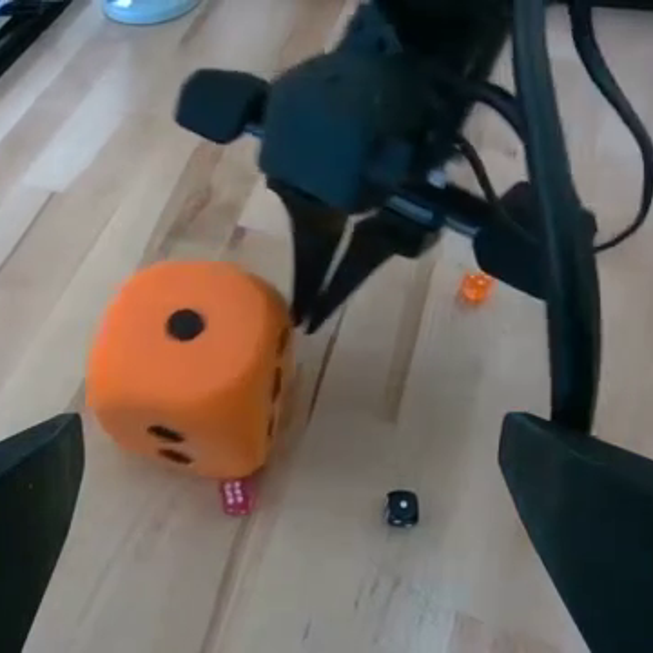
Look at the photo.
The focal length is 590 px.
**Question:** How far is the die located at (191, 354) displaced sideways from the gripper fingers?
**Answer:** left: 3.0 centimetres

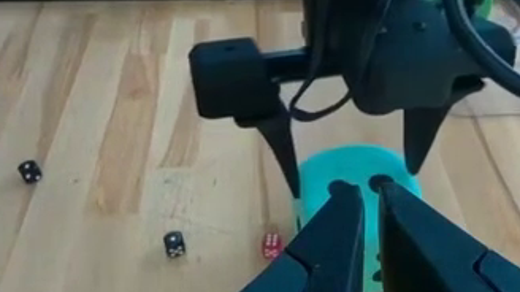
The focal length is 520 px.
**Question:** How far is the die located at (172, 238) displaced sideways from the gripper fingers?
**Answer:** left: 12.8 centimetres

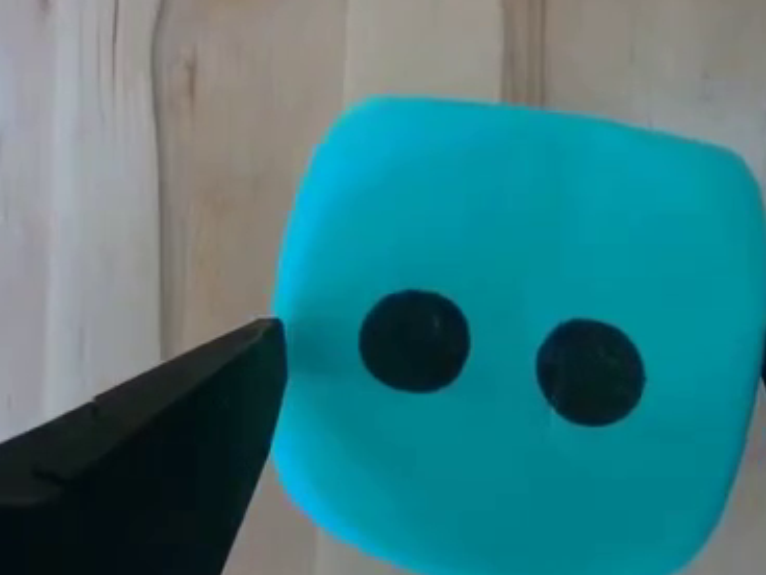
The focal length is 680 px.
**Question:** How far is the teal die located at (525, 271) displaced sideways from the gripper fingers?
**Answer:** left: 0.1 centimetres

